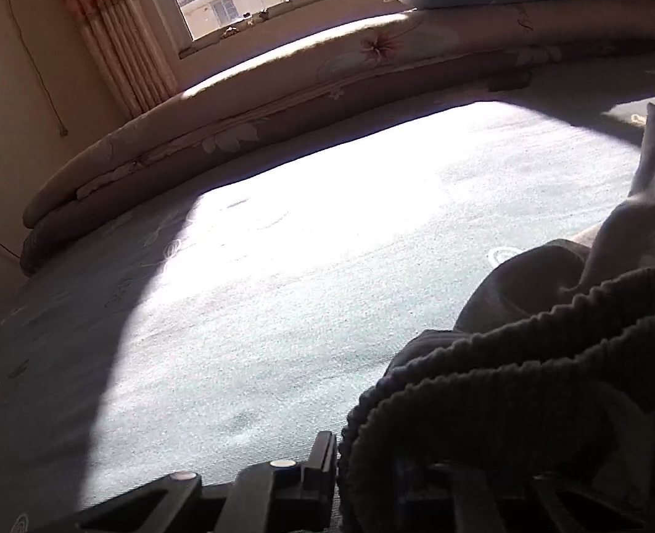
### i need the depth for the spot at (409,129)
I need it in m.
0.683 m.

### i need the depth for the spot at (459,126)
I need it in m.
0.622 m.

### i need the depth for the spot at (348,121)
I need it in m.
0.905 m.

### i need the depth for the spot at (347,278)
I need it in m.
0.366 m.

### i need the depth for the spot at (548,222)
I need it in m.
0.333 m.

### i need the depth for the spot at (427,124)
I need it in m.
0.681 m.

